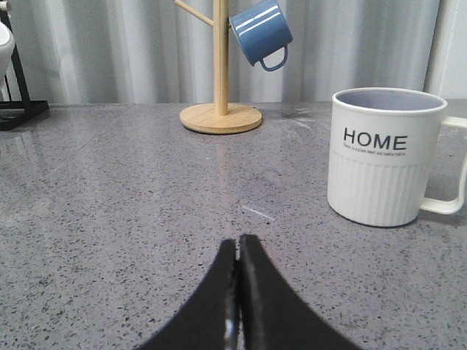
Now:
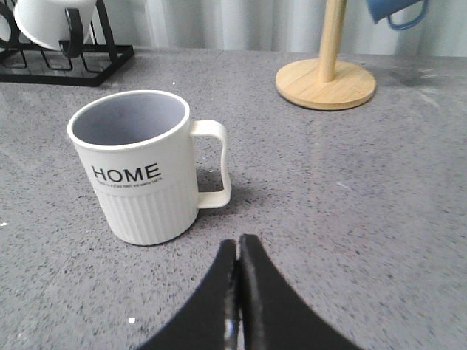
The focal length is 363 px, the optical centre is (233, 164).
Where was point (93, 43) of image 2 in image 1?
[7, 100]
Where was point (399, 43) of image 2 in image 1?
[283, 94]
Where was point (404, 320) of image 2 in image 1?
[277, 244]
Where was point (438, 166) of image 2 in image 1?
[308, 159]
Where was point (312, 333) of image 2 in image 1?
on the gripper
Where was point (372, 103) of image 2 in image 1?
[260, 129]
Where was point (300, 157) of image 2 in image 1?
[199, 162]
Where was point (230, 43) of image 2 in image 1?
[142, 99]
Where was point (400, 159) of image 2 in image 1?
[279, 157]
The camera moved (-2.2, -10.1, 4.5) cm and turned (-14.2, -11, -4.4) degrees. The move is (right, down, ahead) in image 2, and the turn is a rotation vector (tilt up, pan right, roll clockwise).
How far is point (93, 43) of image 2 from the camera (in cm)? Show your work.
Match in image 1: (7, 100)
Lens distortion: small
Without the rotation = (7, 100) rotated by (14.2, 11, 4.4) degrees = (90, -3)
Parallax in y = -3 - 43 = -46 px
Pixels from centre = -3 - 164 = -167 px
Depth = (focal length * move down - pixels from centre * move ahead) / parallax = (363 * (-10.1) - (-167) * 4.5) / (-46) = (-3666.3 - (-751.5)) / (-46) = -2914.8 / (-46) = 63.4 cm
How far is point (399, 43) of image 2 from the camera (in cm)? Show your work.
Match in image 1: (283, 94)
Lens distortion: small
Without the rotation = (283, 94) rotated by (14.2, 11, 4.4) degrees = (375, -5)
Parallax in y = -5 - 43 = -48 px
Pixels from centre = -5 - 164 = -169 px
Depth = (focal length * move down - pixels from centre * move ahead) / parallax = (363 * (-10.1) - (-169) * 4.5) / (-48) = (-3666.3 - (-760.5)) / (-48) = -2905.8 / (-48) = 60.5 cm
